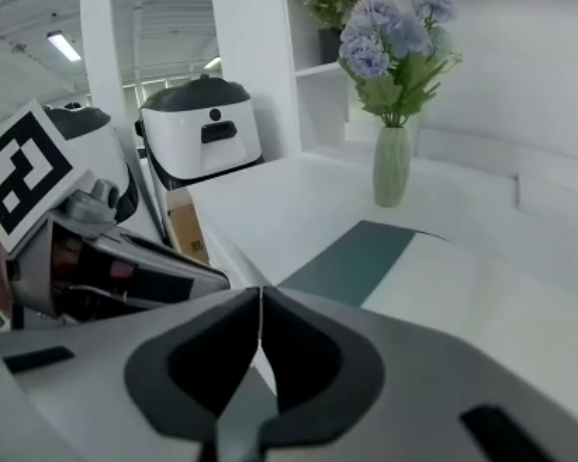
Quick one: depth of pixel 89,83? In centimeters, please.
79.7 cm.

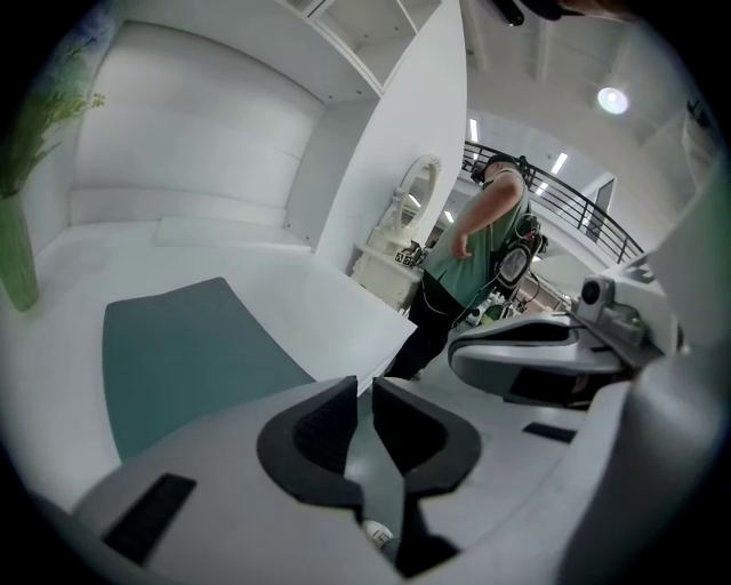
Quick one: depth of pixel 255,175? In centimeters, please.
44.0 cm.

